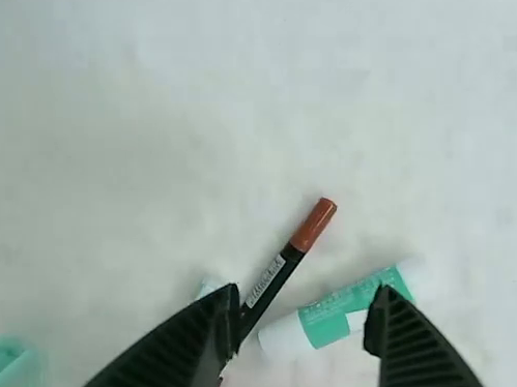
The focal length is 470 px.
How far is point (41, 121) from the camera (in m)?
0.24
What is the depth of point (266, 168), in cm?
22.4
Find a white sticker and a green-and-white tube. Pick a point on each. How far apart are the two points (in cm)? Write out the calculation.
White sticker: pixel (278, 262), depth ≈ 22.7 cm
Green-and-white tube: pixel (331, 319), depth ≈ 21.4 cm
Difference across the image ≈ 3.5 cm
Depth difference = 22.7 - 21.4 = 1.3 cm
Total distance = √(difference across the image² + depth difference²) = √(3.5² + 1.3²) = 3.7 cm
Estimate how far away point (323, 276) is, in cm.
22.8
